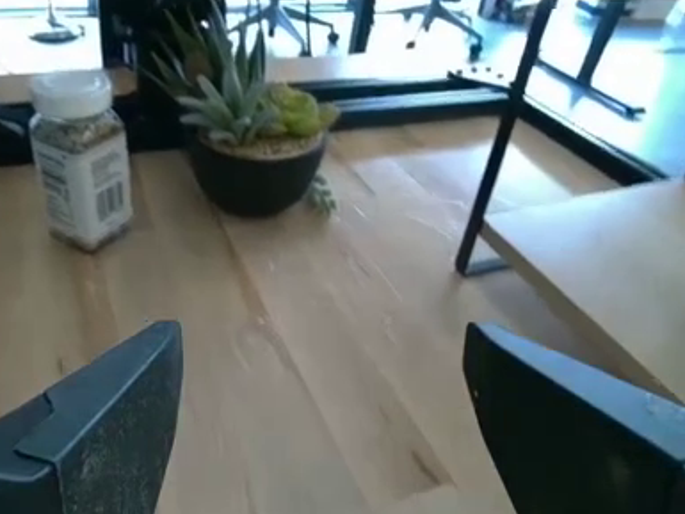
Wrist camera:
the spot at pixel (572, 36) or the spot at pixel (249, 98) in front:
The spot at pixel (249, 98).
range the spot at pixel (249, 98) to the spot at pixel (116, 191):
4.1 inches.
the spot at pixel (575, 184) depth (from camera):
20.8 inches.
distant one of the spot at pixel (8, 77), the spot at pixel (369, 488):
The spot at pixel (8, 77).
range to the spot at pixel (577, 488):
3.1 inches.
